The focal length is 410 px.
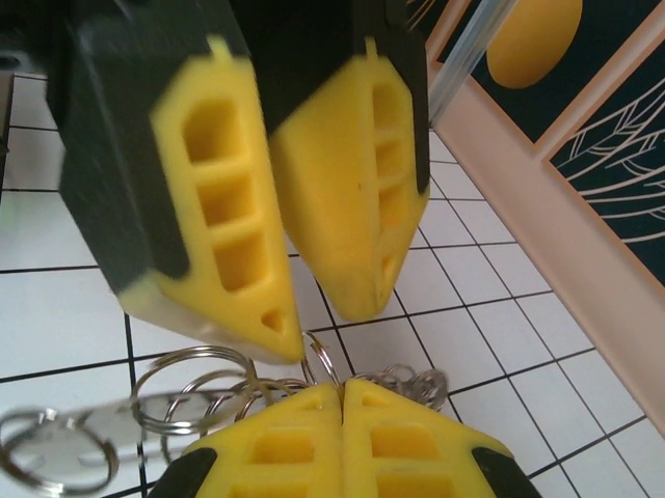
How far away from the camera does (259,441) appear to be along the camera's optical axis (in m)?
0.07

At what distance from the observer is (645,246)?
56.7cm

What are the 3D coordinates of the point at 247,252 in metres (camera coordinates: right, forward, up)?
(-0.016, 0.080, 0.000)

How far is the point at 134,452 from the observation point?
0.30 metres

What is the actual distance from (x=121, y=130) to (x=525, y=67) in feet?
2.67

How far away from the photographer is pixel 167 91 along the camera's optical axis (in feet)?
0.20

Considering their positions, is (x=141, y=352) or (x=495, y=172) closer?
(x=141, y=352)

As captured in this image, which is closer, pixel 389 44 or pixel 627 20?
pixel 389 44

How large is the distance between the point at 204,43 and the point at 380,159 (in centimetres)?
5.0

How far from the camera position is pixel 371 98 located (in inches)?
3.62

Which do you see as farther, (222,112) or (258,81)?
(258,81)

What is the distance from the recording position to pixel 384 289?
0.10 metres

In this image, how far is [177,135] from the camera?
2.51 inches

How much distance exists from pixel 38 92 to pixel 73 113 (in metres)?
0.56

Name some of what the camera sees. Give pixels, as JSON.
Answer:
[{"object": "small ring", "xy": [320, 363]}]

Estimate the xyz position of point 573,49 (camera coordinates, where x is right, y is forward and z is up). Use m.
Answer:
(0.381, 0.643, 0.323)

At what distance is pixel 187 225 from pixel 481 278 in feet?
1.91

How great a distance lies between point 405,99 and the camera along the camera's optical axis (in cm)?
9.9
